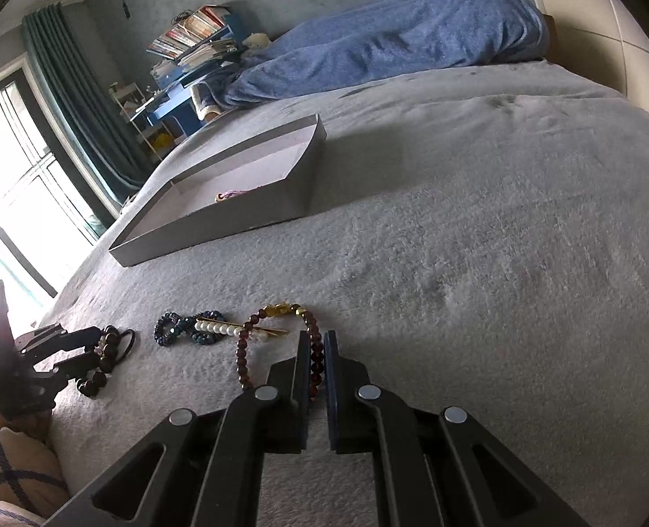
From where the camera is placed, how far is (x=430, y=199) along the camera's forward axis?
0.181 metres

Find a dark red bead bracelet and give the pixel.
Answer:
[243,344]

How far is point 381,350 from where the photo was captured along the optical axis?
0.117 m

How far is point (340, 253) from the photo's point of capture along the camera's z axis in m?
0.174

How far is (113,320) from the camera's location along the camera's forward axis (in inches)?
9.01

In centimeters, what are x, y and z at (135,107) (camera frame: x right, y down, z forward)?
(-155.9, -133.6, 160.8)

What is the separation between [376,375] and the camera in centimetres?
11.0

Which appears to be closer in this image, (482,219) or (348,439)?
(348,439)

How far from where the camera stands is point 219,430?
65 mm

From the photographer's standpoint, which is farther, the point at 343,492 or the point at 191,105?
the point at 191,105

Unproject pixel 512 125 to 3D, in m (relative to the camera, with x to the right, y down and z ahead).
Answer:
(0.211, -0.156, 0.222)

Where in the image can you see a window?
(2, 178)

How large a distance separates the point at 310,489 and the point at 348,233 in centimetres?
15.3

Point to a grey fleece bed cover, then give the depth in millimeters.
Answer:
(496, 232), 139 millimeters

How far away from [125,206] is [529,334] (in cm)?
218.8

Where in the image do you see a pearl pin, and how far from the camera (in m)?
[218,327], 0.158 m

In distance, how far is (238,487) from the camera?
4.1cm

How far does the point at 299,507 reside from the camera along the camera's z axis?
74 mm

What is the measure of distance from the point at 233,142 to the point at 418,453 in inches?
26.08

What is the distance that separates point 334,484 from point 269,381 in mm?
49

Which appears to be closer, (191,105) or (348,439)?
(348,439)
